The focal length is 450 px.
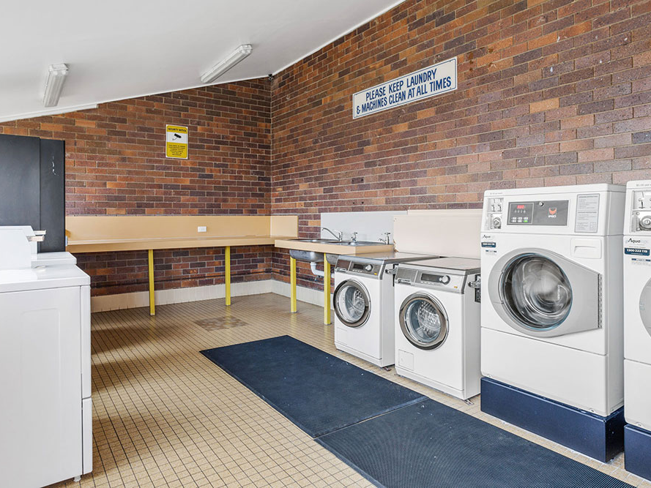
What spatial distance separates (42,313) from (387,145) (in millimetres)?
3638

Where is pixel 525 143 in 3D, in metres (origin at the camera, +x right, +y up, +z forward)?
(1.55, 0.78, 3.41)

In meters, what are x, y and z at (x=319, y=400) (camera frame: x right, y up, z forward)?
(-0.04, -1.04, 2.95)

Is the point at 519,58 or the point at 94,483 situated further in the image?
the point at 519,58

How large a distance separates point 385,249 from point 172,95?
12.4 ft

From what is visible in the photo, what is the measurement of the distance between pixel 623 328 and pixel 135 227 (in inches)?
215

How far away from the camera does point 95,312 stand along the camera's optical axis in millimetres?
5680

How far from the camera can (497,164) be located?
3.62 metres

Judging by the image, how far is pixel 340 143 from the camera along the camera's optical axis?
5.43m

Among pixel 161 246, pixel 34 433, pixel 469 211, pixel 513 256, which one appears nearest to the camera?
pixel 34 433

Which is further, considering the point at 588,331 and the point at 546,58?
the point at 546,58

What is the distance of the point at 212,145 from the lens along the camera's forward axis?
21.2 feet

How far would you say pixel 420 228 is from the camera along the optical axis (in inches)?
166

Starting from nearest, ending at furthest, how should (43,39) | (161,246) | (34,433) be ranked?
1. (34,433)
2. (43,39)
3. (161,246)

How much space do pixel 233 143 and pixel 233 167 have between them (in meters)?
0.37

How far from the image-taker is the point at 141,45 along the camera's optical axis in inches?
147

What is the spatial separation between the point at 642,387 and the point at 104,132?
19.6 feet

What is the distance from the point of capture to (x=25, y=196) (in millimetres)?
2972

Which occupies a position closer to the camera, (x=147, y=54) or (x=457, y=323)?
(x=457, y=323)

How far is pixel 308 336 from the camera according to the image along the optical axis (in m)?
4.53

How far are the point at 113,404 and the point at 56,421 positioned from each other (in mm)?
1031

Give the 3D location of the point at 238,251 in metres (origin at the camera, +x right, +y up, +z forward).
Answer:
(-1.29, -0.11, 6.65)

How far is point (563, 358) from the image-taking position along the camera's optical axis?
231 cm
